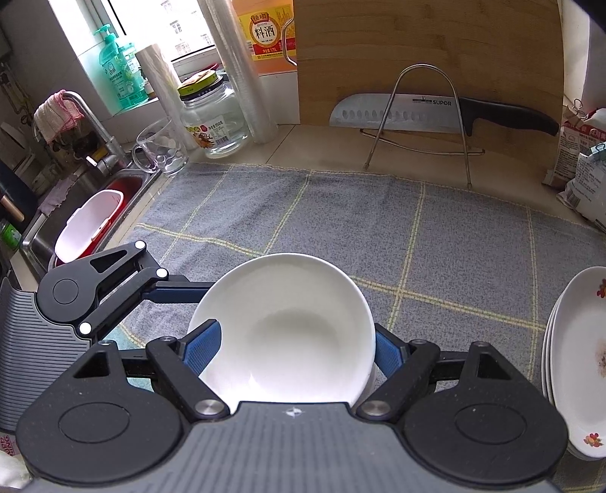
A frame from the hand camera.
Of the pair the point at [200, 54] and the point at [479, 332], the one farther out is the point at [200, 54].
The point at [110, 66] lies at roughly 52.0 centimetres from the camera.
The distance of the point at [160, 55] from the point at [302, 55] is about 27.8 centimetres.
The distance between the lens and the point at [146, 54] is 35.8 centimetres.
